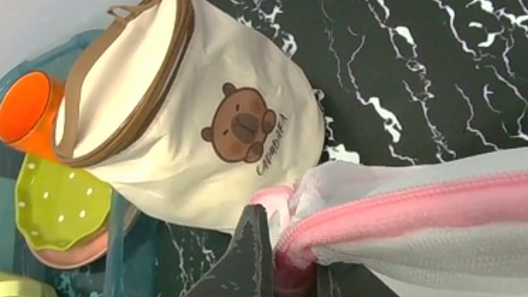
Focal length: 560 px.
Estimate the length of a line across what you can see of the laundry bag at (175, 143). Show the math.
Actual size: about 17.7 cm
Opposite edges: (136, 206), (249, 28)
Apparent size = sqrt((249 - 136)^2 + (206 - 28)^2) = 211 px
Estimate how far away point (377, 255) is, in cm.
10.9
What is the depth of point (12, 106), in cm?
60.5
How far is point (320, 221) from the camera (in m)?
0.108
